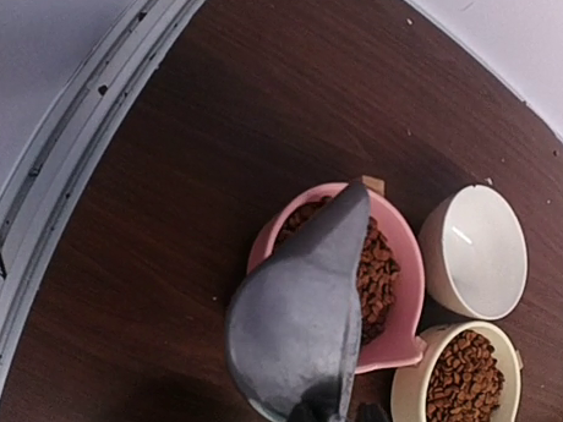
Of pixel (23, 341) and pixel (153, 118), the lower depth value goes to pixel (23, 341).
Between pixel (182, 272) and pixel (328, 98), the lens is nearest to pixel (182, 272).
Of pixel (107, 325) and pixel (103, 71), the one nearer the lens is pixel (107, 325).
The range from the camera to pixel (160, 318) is 26.1 cm.
